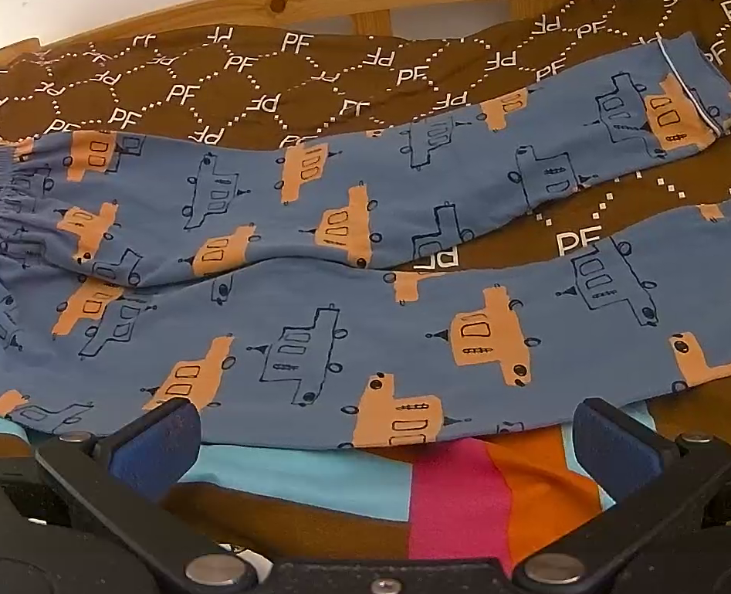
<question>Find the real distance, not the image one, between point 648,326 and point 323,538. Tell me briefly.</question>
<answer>Approximately 19.5 centimeters.</answer>
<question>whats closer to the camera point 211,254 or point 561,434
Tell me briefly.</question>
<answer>Point 561,434, by the look of it.</answer>
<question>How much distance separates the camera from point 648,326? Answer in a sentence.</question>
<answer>It's about 28.1 centimeters away.</answer>
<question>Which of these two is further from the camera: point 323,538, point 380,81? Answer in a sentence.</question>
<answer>That's point 380,81.</answer>
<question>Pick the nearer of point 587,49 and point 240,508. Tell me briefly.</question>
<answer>Closer: point 240,508</answer>
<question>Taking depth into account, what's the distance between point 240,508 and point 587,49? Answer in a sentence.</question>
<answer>I'd say 48.1 centimeters.</answer>
